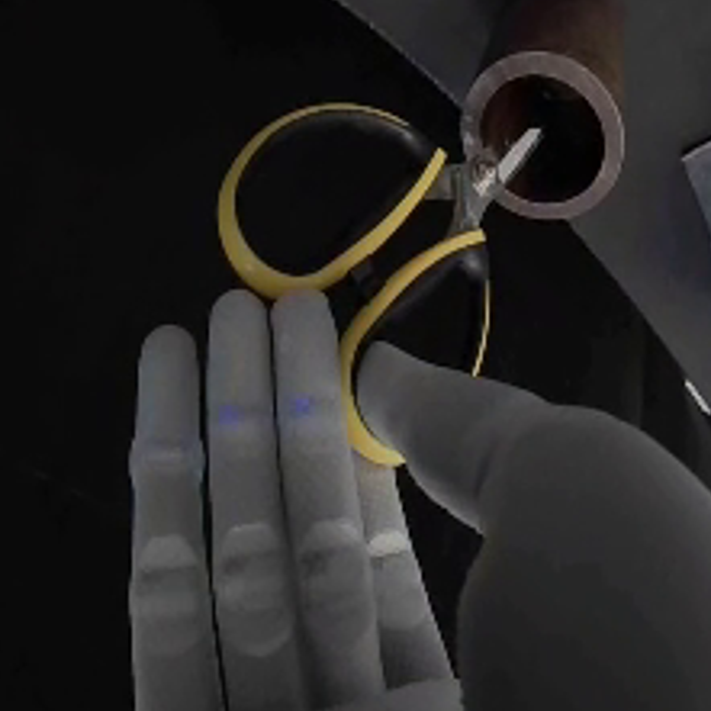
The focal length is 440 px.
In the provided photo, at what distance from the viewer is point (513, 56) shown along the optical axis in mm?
170

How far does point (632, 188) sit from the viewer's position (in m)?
0.29

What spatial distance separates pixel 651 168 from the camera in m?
0.27

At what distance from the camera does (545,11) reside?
0.591 ft

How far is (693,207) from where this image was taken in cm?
27.5

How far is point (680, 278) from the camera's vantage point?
32.8cm

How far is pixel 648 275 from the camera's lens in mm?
347

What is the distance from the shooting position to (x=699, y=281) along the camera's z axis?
0.32 meters
